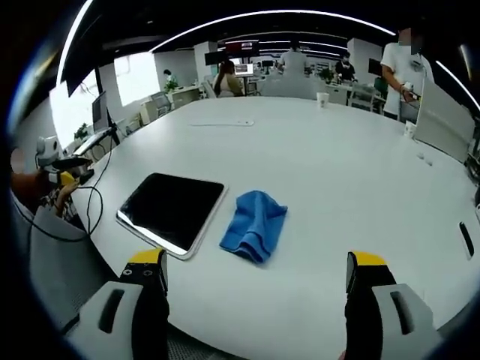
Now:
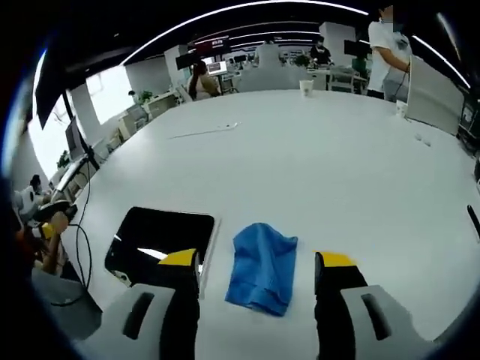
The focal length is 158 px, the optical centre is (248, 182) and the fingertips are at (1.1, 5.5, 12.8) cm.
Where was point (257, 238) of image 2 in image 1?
[255, 200]
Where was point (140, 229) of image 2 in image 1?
[157, 189]
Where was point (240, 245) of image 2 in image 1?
[241, 204]
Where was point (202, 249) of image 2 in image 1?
[209, 206]
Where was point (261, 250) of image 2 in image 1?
[256, 208]
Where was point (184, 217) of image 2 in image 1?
[198, 183]
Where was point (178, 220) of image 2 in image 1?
[193, 185]
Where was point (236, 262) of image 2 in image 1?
[235, 217]
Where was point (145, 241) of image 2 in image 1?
[159, 198]
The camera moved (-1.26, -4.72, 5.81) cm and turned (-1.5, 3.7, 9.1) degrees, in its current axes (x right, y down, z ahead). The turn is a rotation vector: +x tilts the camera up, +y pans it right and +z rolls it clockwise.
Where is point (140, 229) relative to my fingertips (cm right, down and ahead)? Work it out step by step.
Same point in image 1: (157, 189)
Lens distortion: too large to triangulate
Depth by eye ≈ 23.7 cm
Right of the camera ≈ -20.2 cm
Down from the camera ≈ 8.7 cm
From the fingertips = (right, down, depth) − fingertips = (-20.2, 8.7, 23.7) − (1.1, 5.5, 12.8) = (-21.3, 3.2, 10.9) cm
If I closed now, would that point be between the fingertips? no
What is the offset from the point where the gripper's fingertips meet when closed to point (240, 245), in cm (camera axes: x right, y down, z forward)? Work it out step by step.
Same point in image 1: (241, 204)
Lens distortion: too large to triangulate
Depth by eye ≈ 18.3 cm
Right of the camera ≈ -1.0 cm
Down from the camera ≈ 7.7 cm
From the fingertips = (right, down, depth) − fingertips = (-1.0, 7.7, 18.3) − (1.1, 5.5, 12.8) = (-2.1, 2.2, 5.5) cm
If I closed now, would that point be between the fingertips? no
